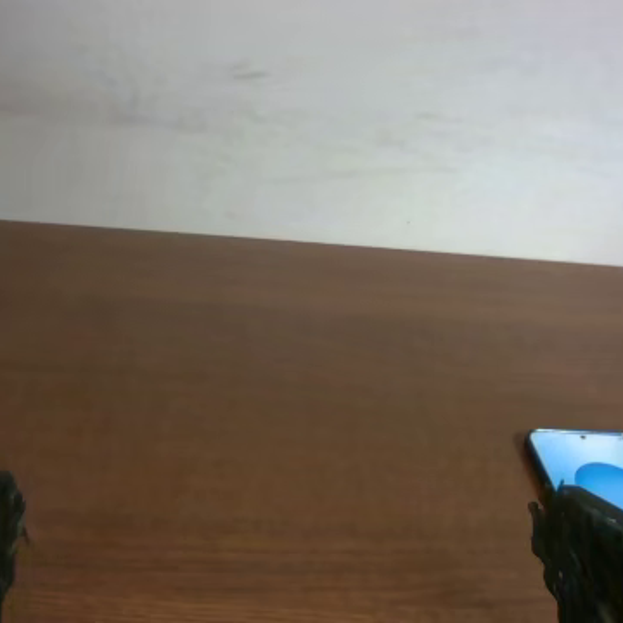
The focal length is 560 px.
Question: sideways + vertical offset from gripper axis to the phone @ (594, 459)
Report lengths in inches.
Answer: right: 7.5 and down: 6.5

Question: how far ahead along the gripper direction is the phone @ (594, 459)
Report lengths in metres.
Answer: 0.203

